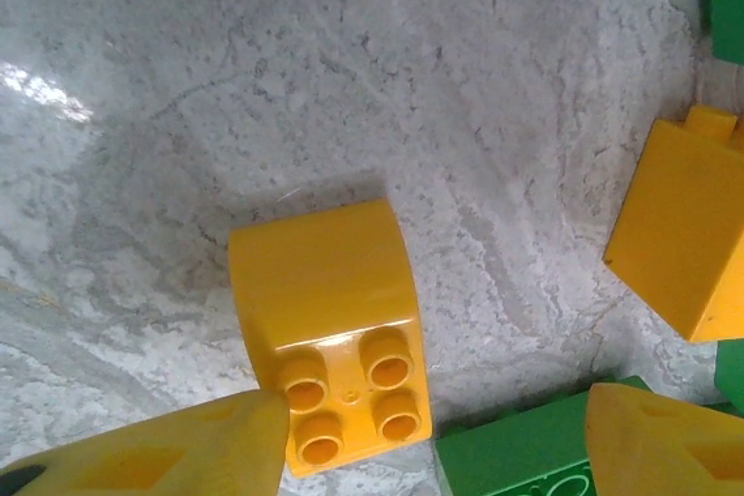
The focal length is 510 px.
[request] Pulling a string tight with the green brick near (522, 494) as the anchor and the yellow four-stud brick near (333, 330) as the far end, which way does it stretch in the image, right or left?
[reply] left
[request] Which direction would be a mistaken instruction for sliding from the yellow four-stud brick near (333, 330) over to the green brick near (522, 494) in this image, left or right?
[reply] left
[request] If objects were handed over in order from the top of the image to the bottom, which of the yellow four-stud brick near (333, 330) or the green brick near (522, 494) would be handed over first?
[reply] the yellow four-stud brick
[request] In a top-to-bottom list of what's in the photo, would the green brick near (522, 494) be placed after the yellow four-stud brick near (333, 330)?
[reply] yes
[request] If I tell someone to run a cable straight from the camera to one object, which needs more cable, the green brick near (522, 494) or the yellow four-stud brick near (333, 330)?
[reply] the green brick
